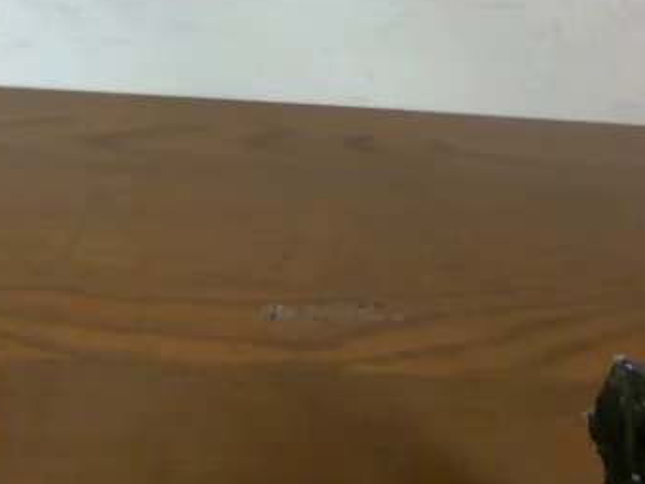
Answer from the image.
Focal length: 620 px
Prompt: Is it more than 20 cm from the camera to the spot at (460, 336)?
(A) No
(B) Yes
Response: (B)

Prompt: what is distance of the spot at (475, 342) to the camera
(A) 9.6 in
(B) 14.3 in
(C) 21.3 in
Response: (B)

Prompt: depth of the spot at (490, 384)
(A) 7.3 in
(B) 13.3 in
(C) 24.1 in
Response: (B)

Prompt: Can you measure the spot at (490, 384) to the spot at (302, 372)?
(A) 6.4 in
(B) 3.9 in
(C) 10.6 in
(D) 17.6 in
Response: (B)

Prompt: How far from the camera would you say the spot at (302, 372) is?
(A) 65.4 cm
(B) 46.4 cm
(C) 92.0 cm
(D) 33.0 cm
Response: (D)

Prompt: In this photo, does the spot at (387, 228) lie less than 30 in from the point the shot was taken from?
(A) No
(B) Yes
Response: (B)

